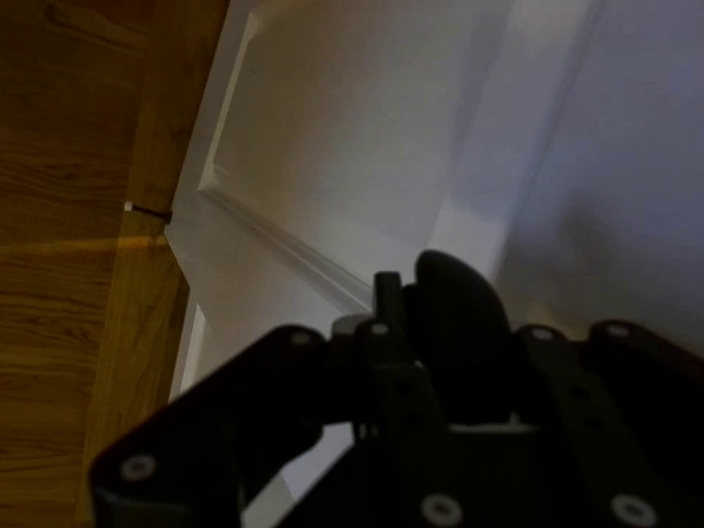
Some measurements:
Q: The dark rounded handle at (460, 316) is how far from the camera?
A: Around 14.2 centimetres.
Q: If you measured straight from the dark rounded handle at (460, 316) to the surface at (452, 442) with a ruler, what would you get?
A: About 5.9 centimetres, straight-line.
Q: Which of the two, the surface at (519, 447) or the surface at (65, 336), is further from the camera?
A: The surface at (65, 336), I'd say.
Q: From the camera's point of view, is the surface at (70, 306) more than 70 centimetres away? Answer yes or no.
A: Yes
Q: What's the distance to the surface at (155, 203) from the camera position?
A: Its depth is about 94.7 centimetres.
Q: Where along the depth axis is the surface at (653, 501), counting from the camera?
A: Roughly 7.4 centimetres.
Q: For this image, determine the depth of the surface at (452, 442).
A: The surface at (452, 442) sits about 8.6 centimetres away.
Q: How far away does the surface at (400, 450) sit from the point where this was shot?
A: 8.0 centimetres or so.
